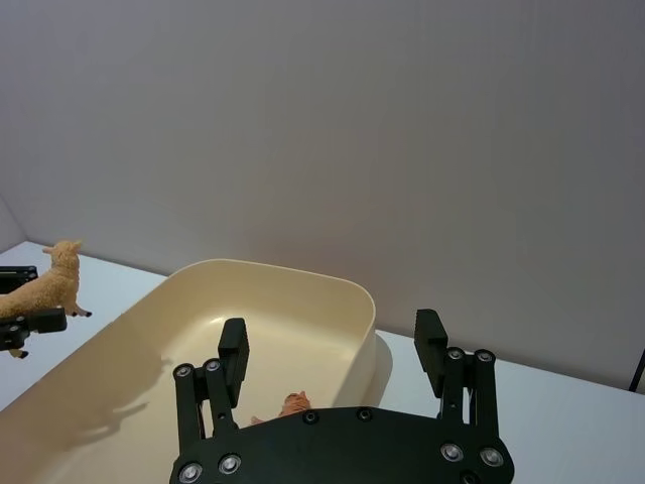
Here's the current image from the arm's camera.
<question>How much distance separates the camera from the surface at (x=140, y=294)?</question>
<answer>21.7 in</answer>
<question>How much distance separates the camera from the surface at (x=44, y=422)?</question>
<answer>13.3 in</answer>
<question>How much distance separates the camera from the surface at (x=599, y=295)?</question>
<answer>12.1 in</answer>
